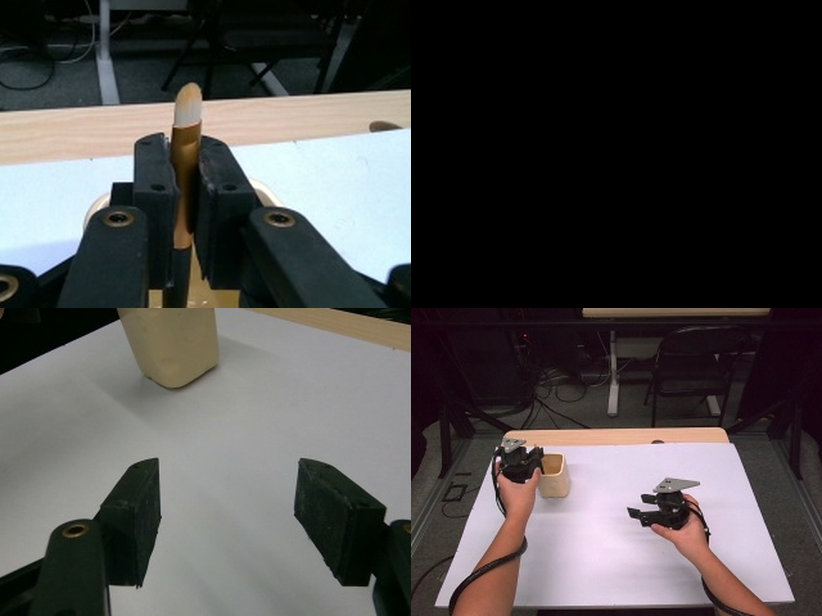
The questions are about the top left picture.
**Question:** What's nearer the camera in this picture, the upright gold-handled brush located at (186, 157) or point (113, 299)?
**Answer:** Point (113, 299), I think.

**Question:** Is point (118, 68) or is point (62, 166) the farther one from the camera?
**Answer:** It would be point (118, 68).

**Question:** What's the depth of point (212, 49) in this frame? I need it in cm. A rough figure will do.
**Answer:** It's 107 cm away.

